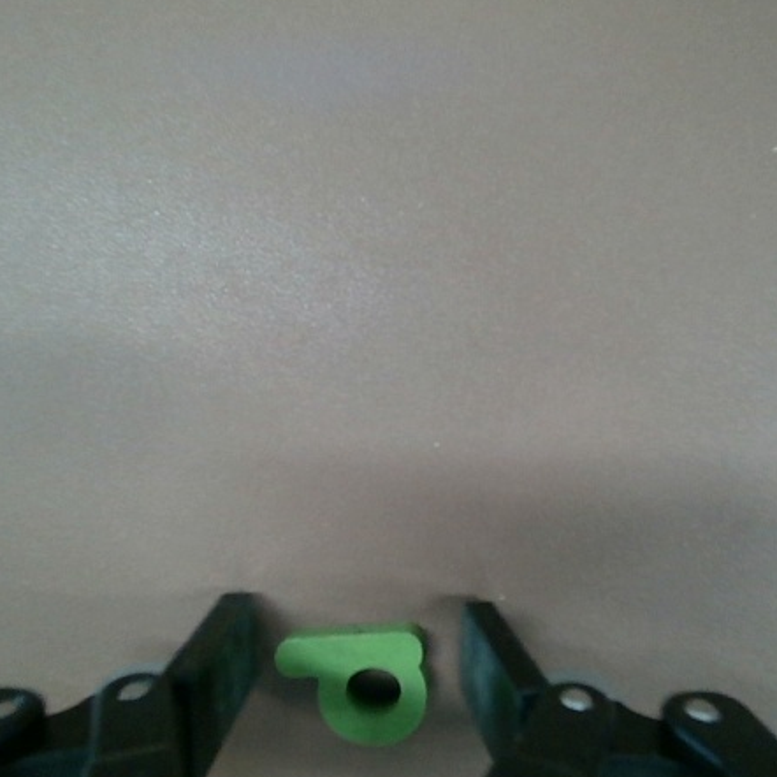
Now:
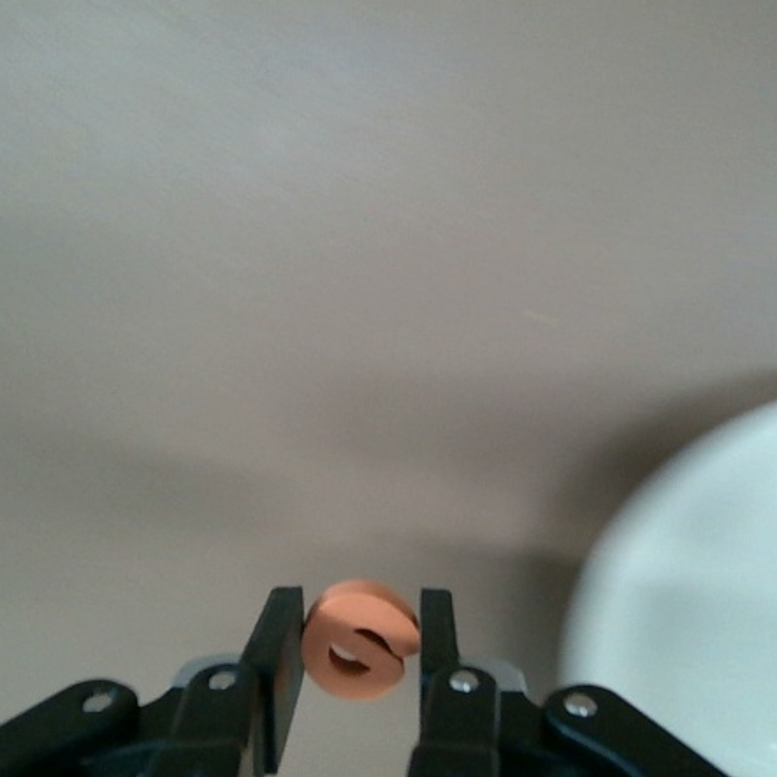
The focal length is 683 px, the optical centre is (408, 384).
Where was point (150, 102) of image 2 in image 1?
[147, 590]
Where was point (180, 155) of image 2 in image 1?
hidden
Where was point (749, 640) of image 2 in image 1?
out of view
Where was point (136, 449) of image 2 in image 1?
out of view
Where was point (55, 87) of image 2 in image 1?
[12, 573]
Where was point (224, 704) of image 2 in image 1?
on the gripper
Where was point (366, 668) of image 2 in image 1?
moved
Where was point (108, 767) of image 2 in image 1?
on the gripper
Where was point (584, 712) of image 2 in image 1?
on the gripper
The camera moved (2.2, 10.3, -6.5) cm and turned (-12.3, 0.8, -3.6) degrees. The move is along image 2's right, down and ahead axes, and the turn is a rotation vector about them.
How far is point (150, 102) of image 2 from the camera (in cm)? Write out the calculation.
In image 1: (147, 590)
Lens distortion: small
Without the rotation = (147, 590) rotated by (12.3, -0.8, 3.6) degrees = (138, 422)
Shift in y = 422 - 102 = 320 px
Pixels from centre = 422 - 384 = 38 px
Depth = (focal length * move down - pixels from centre * move ahead) / shift = (683 * 10.3 - 38 * (-6.5)) / 320 = (7034.9 - (-247)) / 320 = 7281.9 / 320 = 22.8 cm
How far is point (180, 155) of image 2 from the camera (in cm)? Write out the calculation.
In image 1: hidden, so can't triangulate
Estimated depth ≈ 22.8 cm
